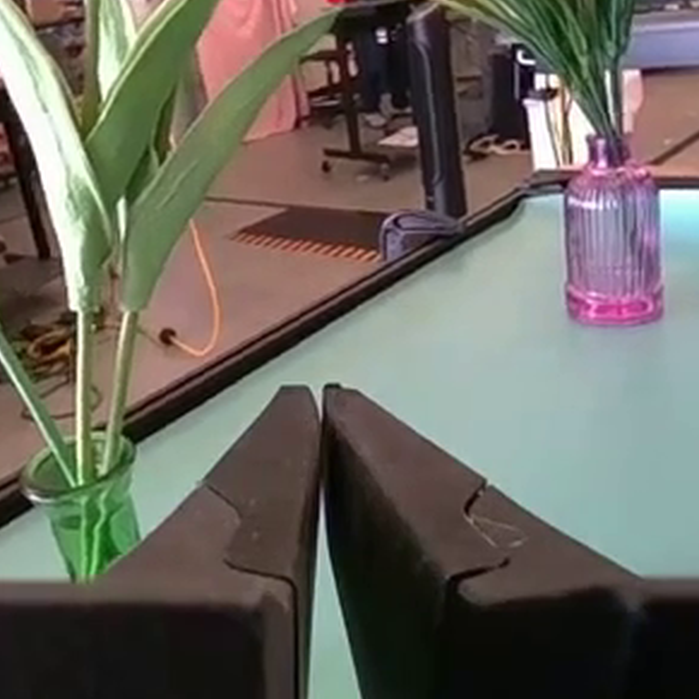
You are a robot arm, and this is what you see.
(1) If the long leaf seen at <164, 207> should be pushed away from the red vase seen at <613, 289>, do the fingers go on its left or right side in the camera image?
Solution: right
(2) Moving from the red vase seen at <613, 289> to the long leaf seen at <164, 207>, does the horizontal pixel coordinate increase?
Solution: no
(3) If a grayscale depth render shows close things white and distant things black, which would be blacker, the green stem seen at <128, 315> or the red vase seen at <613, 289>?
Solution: the red vase
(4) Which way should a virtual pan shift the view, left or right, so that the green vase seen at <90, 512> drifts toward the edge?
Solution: right
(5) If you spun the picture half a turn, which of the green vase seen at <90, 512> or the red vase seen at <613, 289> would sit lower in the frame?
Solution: the red vase
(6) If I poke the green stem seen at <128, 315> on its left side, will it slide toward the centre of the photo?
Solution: yes
